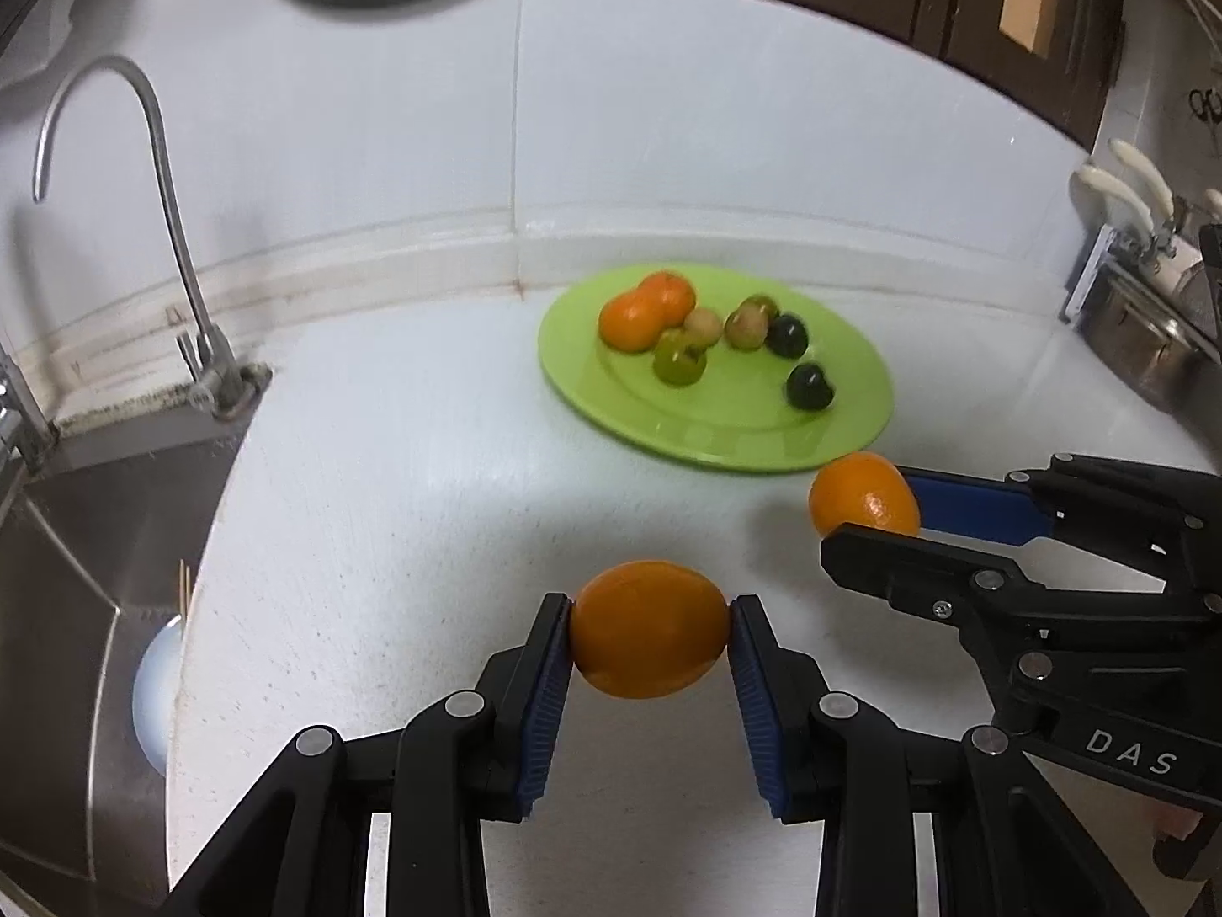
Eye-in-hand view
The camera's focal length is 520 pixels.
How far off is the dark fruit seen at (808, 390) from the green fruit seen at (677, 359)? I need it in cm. 7.4 cm
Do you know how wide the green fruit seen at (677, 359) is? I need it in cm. 2.9 cm
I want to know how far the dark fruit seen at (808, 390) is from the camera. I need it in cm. 27.4 cm
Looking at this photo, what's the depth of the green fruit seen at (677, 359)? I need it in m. 0.276 m
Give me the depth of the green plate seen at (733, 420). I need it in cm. 27.6 cm
